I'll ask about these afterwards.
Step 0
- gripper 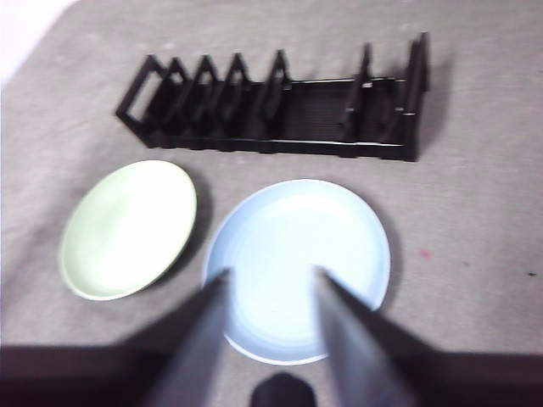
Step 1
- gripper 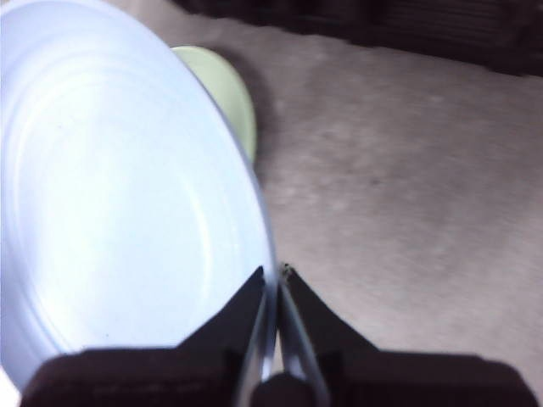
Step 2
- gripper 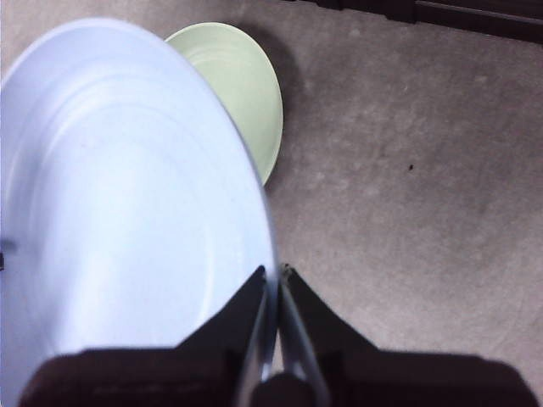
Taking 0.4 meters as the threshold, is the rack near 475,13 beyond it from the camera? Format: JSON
{"answer": false}
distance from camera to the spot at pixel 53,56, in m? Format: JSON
{"answer_m": 0.174}
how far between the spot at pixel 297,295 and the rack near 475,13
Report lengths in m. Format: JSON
{"answer_m": 0.253}
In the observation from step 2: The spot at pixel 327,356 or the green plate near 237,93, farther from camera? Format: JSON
{"answer": "green plate near 237,93"}
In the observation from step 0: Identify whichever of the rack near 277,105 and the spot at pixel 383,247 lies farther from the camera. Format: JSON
{"answer": "rack near 277,105"}
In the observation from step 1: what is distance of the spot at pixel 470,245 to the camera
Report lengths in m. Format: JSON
{"answer_m": 0.277}
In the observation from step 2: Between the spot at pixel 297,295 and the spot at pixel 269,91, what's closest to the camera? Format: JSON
{"answer": "spot at pixel 297,295"}
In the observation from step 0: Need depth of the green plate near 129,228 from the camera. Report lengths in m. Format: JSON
{"answer_m": 0.527}
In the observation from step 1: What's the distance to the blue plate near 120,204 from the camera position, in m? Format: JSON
{"answer_m": 0.182}
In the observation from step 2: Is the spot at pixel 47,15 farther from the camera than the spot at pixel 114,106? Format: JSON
{"answer": true}
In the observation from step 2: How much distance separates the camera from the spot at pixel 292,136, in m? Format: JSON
{"answer_m": 0.348}
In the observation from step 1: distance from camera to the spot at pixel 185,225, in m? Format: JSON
{"answer_m": 0.168}
